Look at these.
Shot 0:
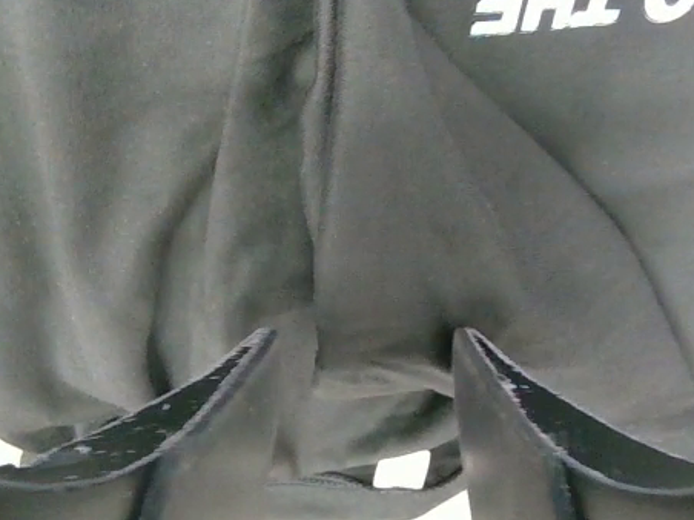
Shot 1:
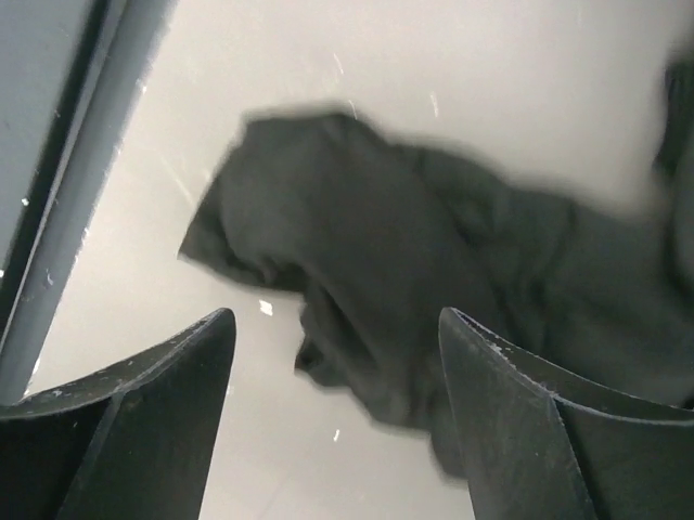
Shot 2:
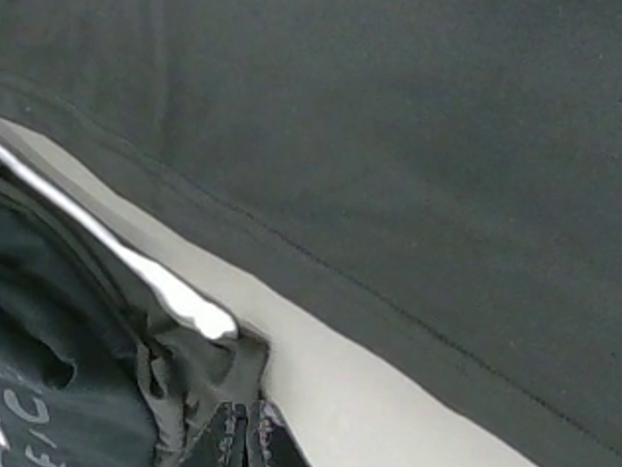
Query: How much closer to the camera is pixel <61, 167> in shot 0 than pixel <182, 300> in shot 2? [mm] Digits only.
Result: 184
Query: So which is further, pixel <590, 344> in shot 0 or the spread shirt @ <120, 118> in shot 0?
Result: pixel <590, 344> in shot 0
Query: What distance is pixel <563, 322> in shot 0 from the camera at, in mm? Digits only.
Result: 163
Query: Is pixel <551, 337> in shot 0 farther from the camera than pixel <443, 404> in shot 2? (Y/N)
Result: N.
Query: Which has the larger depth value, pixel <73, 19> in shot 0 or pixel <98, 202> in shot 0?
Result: pixel <98, 202> in shot 0
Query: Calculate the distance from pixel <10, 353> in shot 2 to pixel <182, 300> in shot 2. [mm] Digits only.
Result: 75
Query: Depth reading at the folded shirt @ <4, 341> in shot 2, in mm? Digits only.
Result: 283
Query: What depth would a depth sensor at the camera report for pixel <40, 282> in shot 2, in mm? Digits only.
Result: 309
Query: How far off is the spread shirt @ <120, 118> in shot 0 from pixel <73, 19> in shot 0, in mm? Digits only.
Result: 21
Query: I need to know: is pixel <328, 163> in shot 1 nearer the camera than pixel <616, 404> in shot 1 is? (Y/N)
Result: N.
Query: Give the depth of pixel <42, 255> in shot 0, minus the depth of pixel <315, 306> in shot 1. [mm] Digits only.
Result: -56
